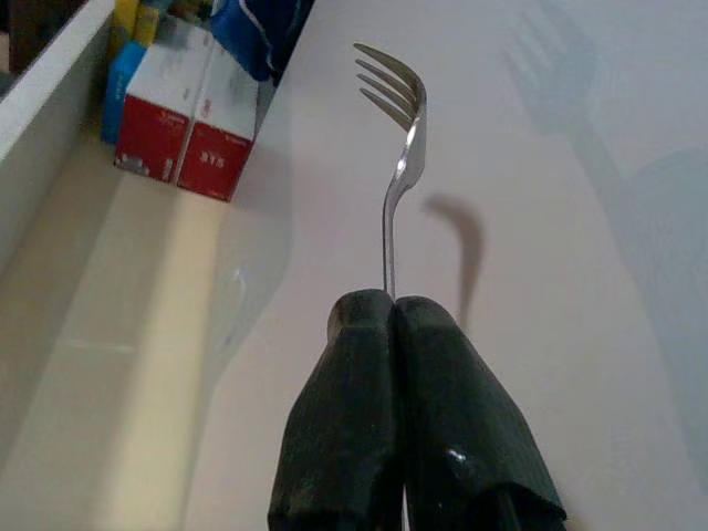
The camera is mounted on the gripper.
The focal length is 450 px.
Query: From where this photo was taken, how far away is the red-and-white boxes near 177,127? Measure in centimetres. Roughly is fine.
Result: 71 cm
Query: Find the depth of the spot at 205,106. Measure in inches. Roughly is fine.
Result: 29 in
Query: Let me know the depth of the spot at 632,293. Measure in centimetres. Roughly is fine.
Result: 10 cm
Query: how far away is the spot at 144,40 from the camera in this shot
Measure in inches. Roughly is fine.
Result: 29 in
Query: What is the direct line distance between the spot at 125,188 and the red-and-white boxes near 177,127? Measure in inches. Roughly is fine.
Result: 5 in
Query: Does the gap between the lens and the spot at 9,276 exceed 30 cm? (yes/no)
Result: yes
